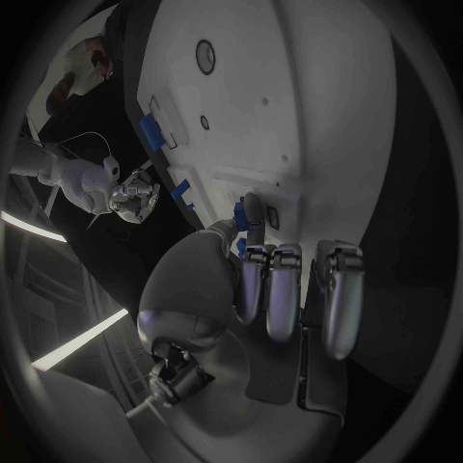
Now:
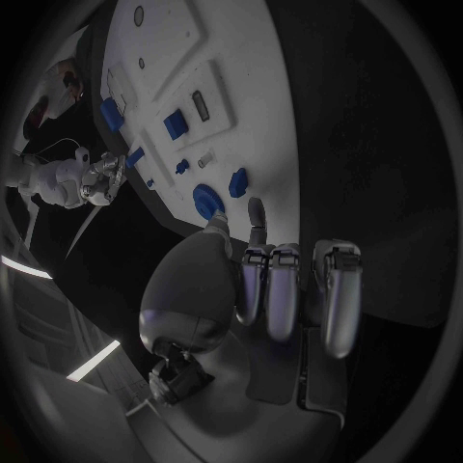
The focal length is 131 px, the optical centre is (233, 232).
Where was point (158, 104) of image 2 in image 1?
[218, 165]
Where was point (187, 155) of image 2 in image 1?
hidden
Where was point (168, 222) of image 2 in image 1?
[196, 225]
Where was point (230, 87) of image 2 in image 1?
[306, 222]
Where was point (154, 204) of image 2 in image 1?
[185, 207]
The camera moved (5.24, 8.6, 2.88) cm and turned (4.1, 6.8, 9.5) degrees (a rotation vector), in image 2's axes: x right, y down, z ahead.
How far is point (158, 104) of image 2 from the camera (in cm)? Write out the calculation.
Match in image 1: (218, 165)
Lens distortion: too large to triangulate
Depth ≈ 12.5 cm
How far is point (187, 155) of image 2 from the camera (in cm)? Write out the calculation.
Match in image 1: hidden, so can't triangulate
Depth ≈ 16.9 cm
